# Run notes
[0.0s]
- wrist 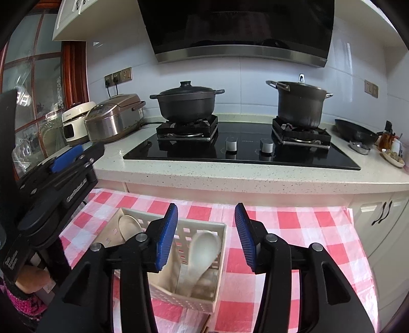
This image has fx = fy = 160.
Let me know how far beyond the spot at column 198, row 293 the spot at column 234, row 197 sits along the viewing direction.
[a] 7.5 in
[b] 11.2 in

[a]

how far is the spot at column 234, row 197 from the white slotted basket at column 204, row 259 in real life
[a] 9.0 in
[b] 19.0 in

[a]

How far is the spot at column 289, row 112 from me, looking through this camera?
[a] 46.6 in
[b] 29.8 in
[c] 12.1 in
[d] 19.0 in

[d]

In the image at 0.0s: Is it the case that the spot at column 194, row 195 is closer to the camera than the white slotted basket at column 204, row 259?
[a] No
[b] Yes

[a]

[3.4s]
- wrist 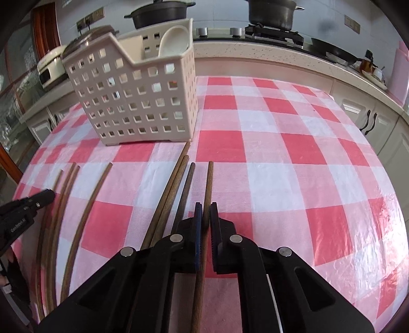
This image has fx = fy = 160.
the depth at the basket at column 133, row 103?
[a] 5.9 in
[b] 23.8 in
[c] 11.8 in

[a]

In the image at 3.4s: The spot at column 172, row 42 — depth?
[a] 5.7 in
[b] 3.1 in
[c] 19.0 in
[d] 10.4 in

[a]

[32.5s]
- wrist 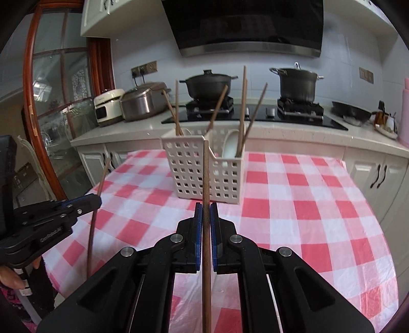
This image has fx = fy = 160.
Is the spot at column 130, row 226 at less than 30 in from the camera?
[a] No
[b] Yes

[b]

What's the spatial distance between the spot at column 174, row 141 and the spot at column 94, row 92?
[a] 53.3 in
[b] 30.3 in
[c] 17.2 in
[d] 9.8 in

[a]

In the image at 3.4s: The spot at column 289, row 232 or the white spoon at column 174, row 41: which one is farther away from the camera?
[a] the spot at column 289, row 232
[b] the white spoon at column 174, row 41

[b]

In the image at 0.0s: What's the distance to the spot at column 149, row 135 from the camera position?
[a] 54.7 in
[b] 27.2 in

[b]

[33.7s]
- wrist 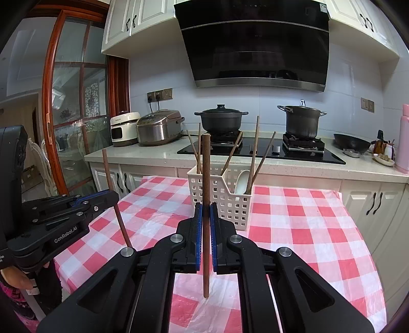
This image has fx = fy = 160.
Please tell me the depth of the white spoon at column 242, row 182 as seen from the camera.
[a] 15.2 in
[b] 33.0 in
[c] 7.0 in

[a]

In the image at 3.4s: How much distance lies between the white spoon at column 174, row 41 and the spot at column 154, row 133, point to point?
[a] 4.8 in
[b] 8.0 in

[a]

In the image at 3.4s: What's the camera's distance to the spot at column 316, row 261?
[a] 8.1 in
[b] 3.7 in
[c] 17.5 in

[b]

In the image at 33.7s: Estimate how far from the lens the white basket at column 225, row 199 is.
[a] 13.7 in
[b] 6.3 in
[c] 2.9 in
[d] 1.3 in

[a]

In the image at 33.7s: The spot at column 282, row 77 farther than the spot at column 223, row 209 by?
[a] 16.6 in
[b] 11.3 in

[a]

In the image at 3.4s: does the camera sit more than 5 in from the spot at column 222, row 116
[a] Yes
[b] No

[a]

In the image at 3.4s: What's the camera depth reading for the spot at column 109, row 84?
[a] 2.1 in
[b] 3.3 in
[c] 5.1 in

[c]

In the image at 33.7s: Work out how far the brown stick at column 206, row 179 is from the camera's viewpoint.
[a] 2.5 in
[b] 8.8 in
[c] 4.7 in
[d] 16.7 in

[c]

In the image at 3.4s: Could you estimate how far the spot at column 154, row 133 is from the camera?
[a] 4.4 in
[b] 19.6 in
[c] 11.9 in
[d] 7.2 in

[d]

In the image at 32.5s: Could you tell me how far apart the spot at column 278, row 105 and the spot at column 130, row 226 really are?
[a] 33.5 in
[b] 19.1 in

[a]

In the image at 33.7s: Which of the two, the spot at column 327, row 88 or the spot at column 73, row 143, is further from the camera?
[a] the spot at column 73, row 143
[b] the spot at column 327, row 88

[a]

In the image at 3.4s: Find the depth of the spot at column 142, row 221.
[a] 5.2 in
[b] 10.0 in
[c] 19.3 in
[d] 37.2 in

[a]

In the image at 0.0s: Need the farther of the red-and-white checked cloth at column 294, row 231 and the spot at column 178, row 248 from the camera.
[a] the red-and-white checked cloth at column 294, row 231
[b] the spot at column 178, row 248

[a]

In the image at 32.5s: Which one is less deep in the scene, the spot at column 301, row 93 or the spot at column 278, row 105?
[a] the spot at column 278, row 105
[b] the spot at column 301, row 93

[b]

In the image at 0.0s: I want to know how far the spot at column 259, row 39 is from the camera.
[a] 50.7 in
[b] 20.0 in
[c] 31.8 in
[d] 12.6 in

[b]

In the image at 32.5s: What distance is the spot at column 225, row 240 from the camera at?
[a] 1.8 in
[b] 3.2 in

[b]

